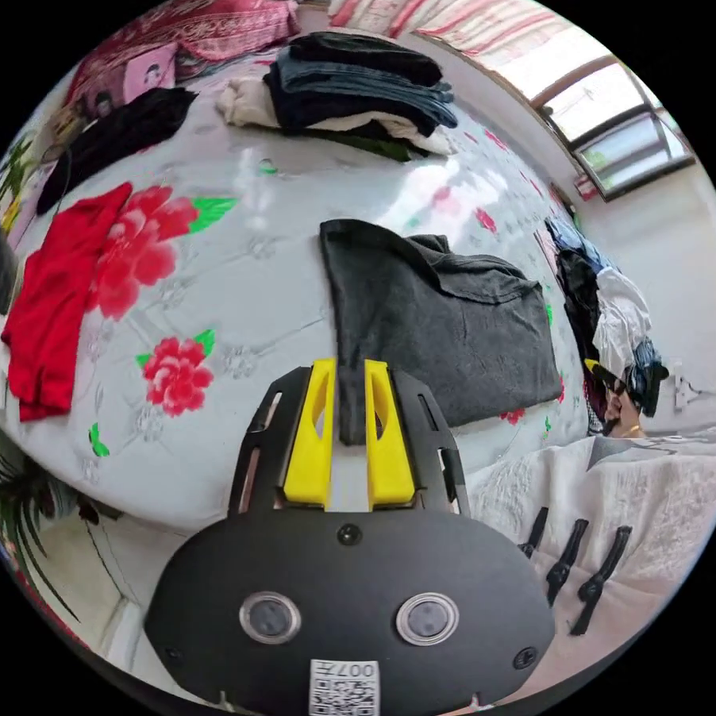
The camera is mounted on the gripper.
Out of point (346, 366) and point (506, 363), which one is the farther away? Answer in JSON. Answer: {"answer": "point (506, 363)"}
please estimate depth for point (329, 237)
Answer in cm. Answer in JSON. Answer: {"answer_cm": 28.4}
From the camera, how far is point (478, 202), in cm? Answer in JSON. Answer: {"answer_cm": 48.6}
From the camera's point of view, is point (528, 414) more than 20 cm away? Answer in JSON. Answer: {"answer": true}
